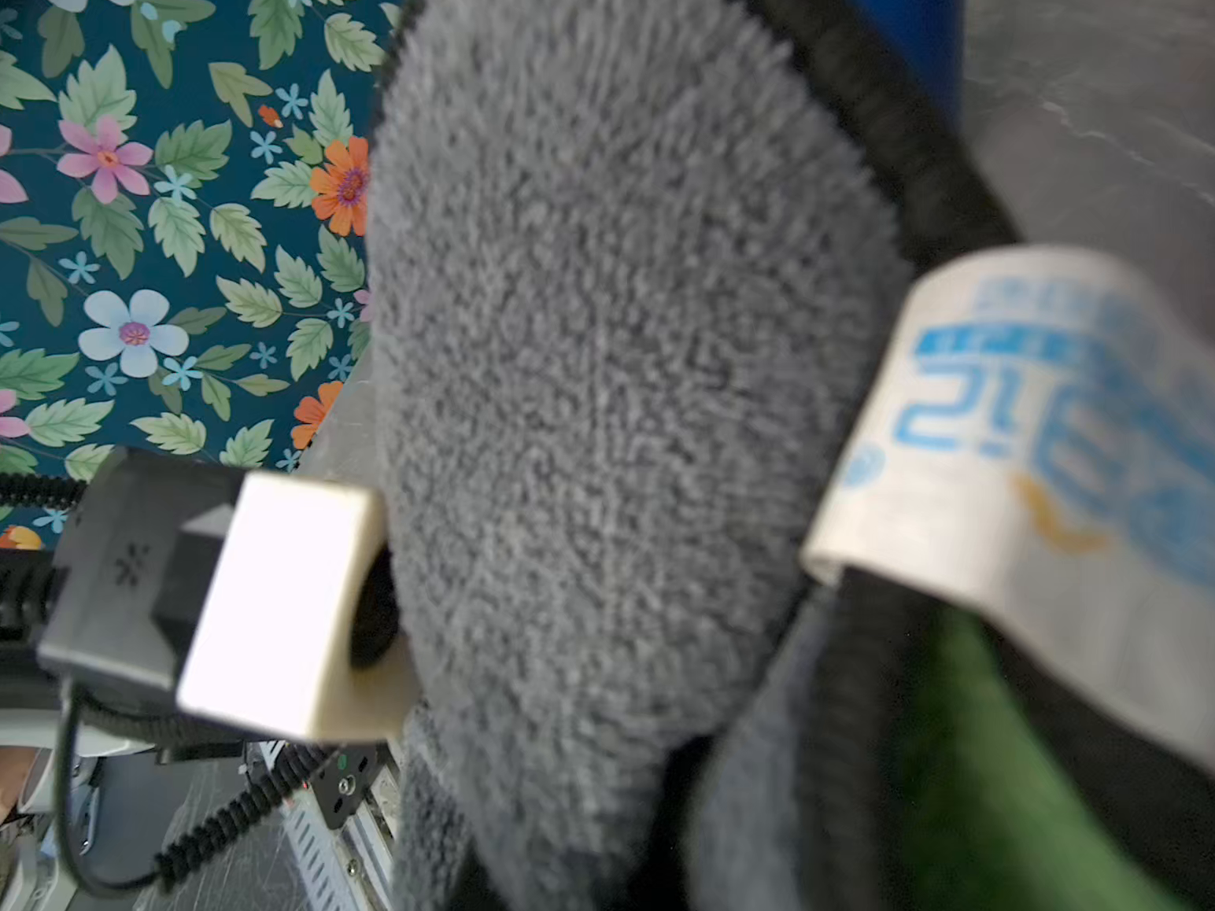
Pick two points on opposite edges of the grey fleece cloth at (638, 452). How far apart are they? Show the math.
True size ~ 4.9 cm
Edge pixels: (382, 452), (836, 452)
Apparent size = 836 - 382 = 454 px
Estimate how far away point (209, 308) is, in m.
0.575
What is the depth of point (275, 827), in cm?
44.3
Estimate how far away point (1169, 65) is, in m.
0.268
